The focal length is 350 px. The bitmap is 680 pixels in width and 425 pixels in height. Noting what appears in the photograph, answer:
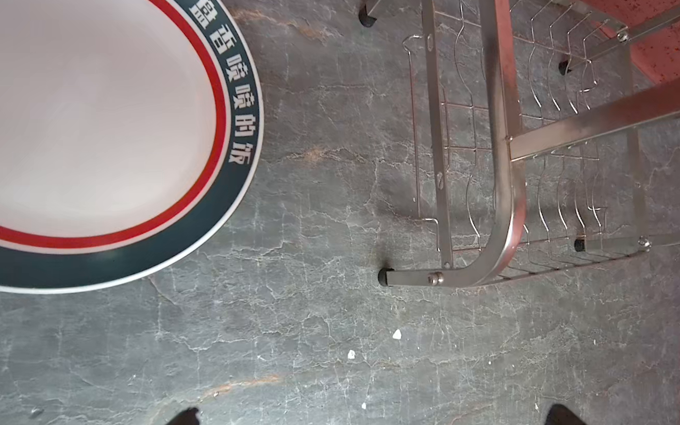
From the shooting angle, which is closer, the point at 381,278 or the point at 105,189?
the point at 105,189

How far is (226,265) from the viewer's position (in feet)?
0.860

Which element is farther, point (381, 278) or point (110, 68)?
point (381, 278)

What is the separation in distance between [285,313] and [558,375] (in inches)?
14.14

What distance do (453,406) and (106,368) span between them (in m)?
0.293

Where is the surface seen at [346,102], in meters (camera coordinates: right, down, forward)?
(0.007, -0.092, 0.317)

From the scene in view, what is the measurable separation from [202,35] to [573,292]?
486mm

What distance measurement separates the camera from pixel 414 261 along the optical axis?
13.02 inches

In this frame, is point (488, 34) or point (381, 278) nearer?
point (488, 34)

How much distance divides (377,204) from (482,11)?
16.5 cm

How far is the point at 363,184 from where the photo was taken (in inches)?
12.44

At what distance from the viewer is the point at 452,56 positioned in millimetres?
379

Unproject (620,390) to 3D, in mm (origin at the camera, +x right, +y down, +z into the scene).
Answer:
(407, 241, 455)

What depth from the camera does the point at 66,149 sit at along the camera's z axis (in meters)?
0.206

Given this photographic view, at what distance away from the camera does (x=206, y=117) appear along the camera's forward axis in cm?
23.8

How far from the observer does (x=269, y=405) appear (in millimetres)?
263

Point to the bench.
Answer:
(311, 377)

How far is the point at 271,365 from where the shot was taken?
267mm
